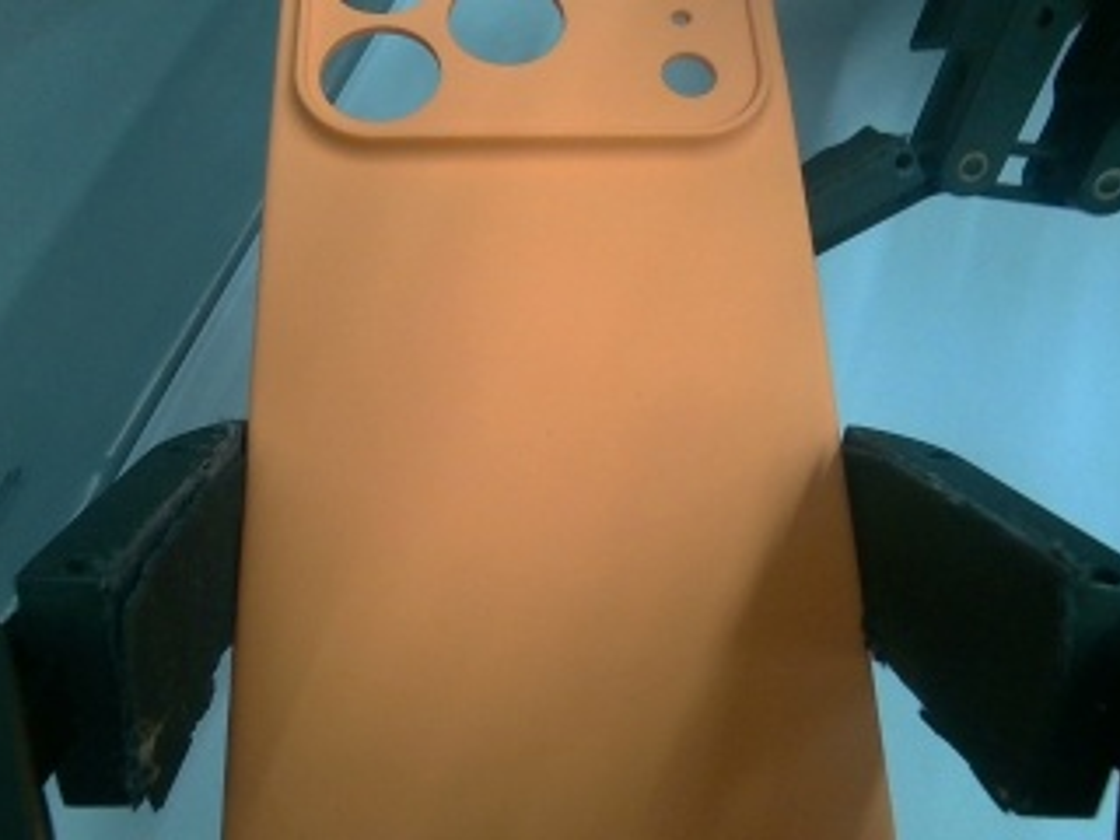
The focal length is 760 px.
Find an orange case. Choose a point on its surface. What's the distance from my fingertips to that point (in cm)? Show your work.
Where the fingertips would meet: at (541, 470), depth ≈ 11.4 cm
Orange case: at (551, 656), depth ≈ 7.9 cm
Ahead = object depth − fingertip depth = 7.9 − 11.4 = -3.5 cm
Right of the fingertips ≈ -0.2 cm
Down from the fingertips ≈ 1.7 cm
Total distance = √(ahead² + right² + down²) = √((-3.5)² + (-0.2)² + 1.7²) = 3.9 cm
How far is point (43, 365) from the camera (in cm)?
16.9
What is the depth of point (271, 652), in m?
0.078
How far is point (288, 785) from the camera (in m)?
0.074
